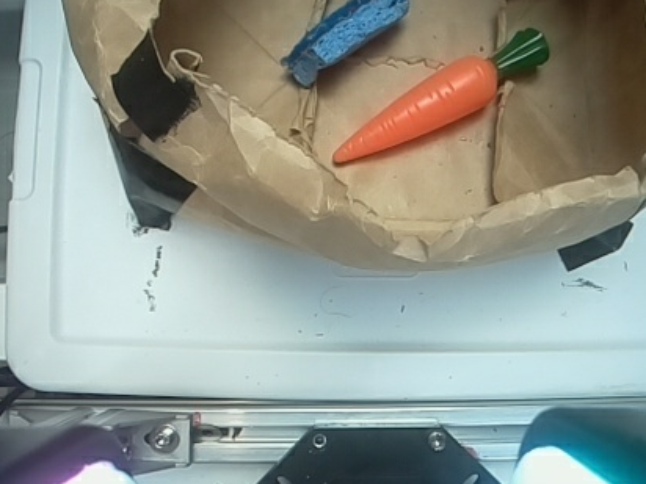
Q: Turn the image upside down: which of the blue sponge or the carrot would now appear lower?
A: the blue sponge
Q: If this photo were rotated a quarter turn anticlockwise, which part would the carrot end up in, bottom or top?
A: top
